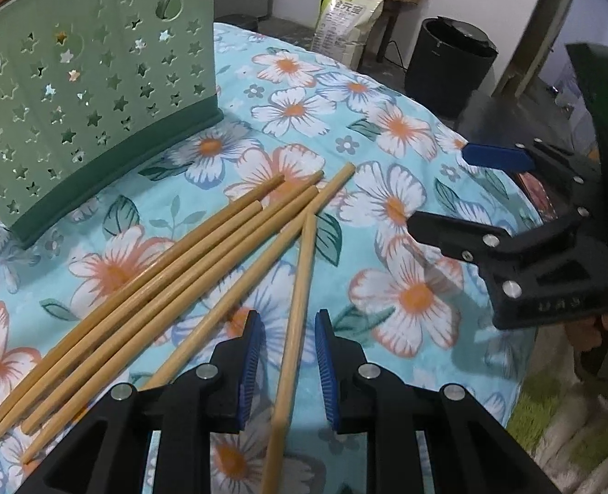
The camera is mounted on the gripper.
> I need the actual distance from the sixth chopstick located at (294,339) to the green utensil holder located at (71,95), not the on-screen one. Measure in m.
0.170
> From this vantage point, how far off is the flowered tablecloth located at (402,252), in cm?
15.4
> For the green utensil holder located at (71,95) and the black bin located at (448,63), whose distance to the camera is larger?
black bin
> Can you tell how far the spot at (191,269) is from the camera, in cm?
12.8
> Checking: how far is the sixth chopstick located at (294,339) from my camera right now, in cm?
11.8
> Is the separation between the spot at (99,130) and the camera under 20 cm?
Yes.
